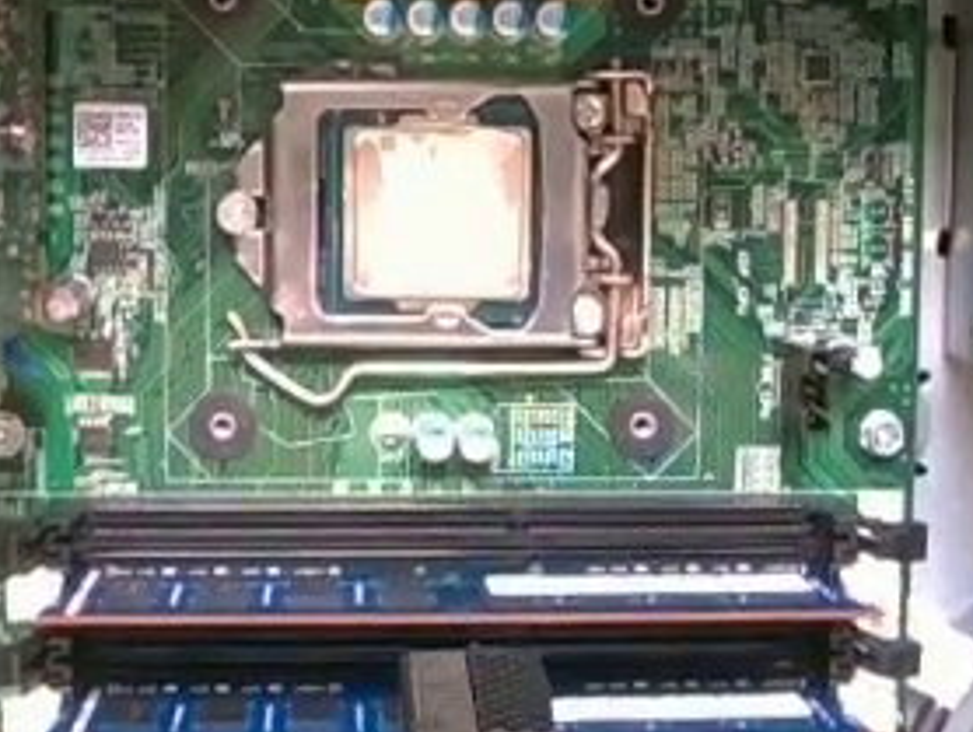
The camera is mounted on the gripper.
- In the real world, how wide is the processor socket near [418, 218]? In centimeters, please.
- About 4.7 centimeters across.
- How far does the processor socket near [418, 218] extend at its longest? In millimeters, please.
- close to 76 millimeters
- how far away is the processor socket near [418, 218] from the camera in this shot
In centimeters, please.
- Close to 24.0 centimeters.
